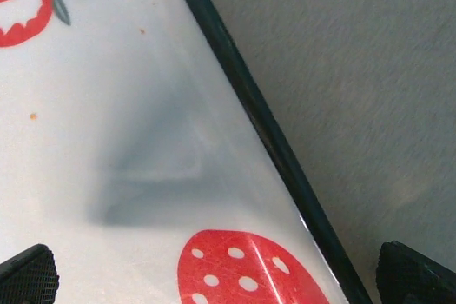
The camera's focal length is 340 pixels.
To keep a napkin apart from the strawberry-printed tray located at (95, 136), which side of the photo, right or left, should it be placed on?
right
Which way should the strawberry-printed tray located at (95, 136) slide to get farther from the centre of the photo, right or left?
left
